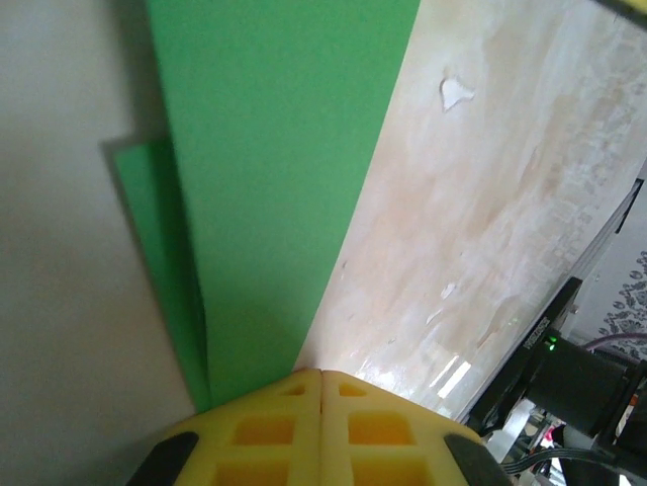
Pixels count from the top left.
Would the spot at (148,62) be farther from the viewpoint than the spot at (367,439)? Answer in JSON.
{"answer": false}

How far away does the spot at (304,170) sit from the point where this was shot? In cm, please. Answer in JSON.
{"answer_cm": 6.2}

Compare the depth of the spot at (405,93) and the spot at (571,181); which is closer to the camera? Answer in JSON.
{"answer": "spot at (405,93)"}

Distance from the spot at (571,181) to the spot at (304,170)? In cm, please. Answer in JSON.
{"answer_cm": 20.2}

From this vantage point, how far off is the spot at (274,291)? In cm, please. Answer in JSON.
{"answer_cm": 6.9}

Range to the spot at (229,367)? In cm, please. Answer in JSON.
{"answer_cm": 7.0}

